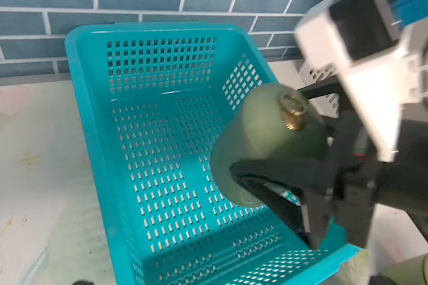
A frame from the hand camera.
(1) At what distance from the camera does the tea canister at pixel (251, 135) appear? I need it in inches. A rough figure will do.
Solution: 8
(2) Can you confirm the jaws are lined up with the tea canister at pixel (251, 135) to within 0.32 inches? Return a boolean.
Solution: False
